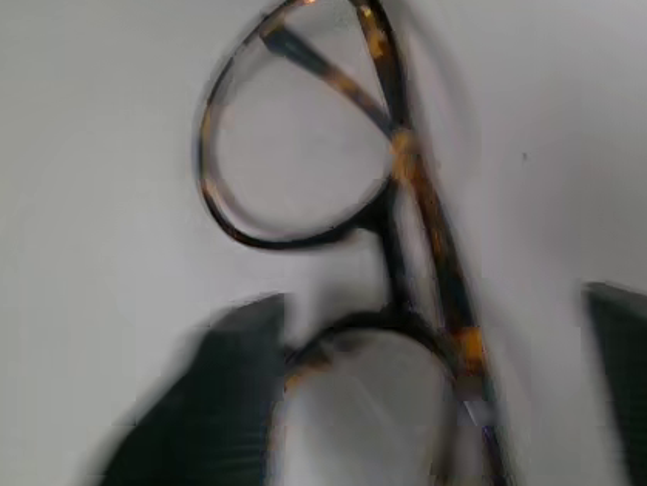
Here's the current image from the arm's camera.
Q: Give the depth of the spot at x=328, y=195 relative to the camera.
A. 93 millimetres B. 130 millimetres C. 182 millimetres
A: B. 130 millimetres
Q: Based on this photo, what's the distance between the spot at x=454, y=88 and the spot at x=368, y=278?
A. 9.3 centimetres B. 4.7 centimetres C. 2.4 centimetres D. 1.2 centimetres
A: B. 4.7 centimetres
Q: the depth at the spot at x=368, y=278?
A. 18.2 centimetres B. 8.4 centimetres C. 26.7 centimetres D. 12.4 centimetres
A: D. 12.4 centimetres
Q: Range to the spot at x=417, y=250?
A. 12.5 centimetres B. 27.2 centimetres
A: A. 12.5 centimetres
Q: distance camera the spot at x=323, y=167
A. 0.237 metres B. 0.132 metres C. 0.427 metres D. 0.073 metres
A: B. 0.132 metres
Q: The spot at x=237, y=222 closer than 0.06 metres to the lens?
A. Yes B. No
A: B. No
